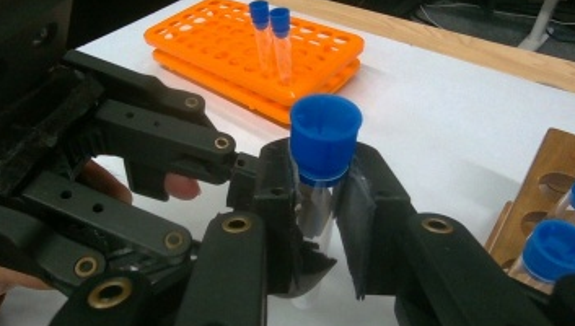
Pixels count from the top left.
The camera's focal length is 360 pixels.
pixel column 468, row 140 distance from viewpoint (inches) = 12.6
proximity winner pixel column 368, row 251 vs pixel column 271, row 74 = pixel column 368, row 251
pixel column 364, row 217 distance to camera (inches) = 3.0
pixel column 494, row 28 depth (from camera) (inches) = 65.1
farthest of pixel column 127, row 246 and pixel column 411, row 25 = pixel column 411, row 25
Distance (pixel column 364, row 217, pixel column 368, row 251) (inches) = 0.3
